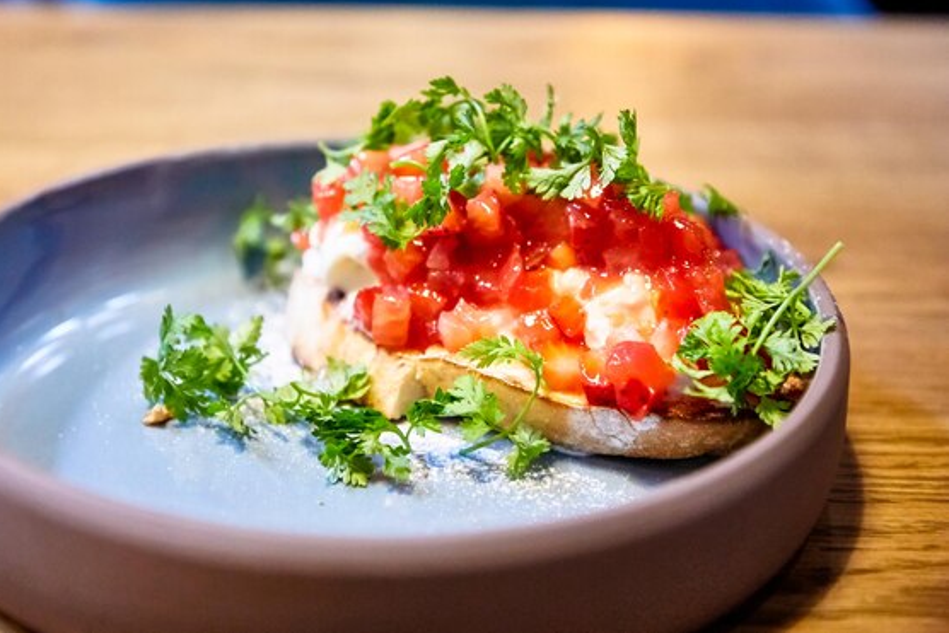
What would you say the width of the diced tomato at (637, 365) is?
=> 0.6 inches
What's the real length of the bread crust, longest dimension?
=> 4.1 inches
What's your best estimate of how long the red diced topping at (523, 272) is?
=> 3.9 inches
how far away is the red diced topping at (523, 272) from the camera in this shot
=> 16.8 inches
